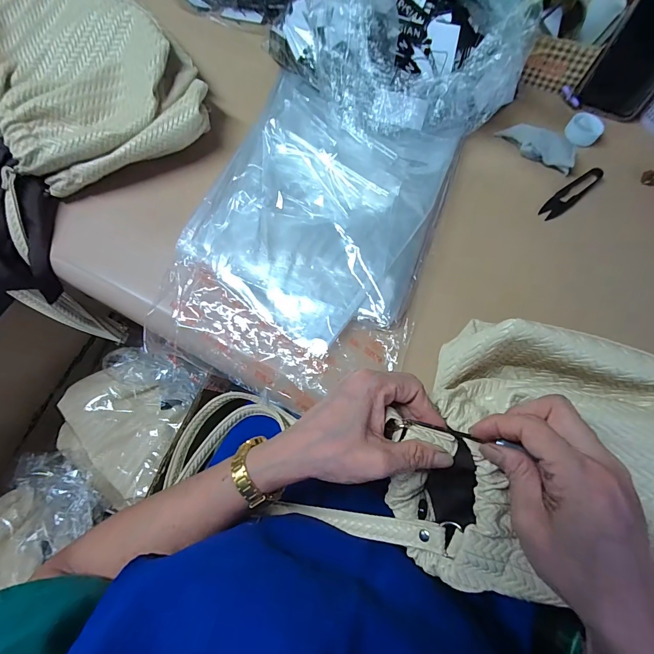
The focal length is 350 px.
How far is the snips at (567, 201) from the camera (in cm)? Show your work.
Endpoints: (540, 215), (601, 169)
True size ~ 9.5 cm
Size in the image = sqrt((601 - 540)**2 + (215 - 169)**2) = 76 px
Depth = focal length * true size / size in the image = 350 * 9.5 / 76 = 43.8 cm
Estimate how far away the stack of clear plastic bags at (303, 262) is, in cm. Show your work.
Endpoints: (344, 108), (237, 382)
True size ~ 33.3 cm
Size in the image = sqrt((344 - 237)**2 + (382 - 108)**2) = 294 px
Depth = focal length * true size / size in the image = 350 * 33.3 / 294 = 39.6 cm
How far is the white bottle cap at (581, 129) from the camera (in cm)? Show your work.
Endpoints: (595, 115), (573, 145)
True size ~ 4.9 cm
Size in the image = sqrt((595 - 573)**2 + (145 - 115)**2) = 37 px
Depth = focal length * true size / size in the image = 350 * 4.9 / 37 = 46.4 cm
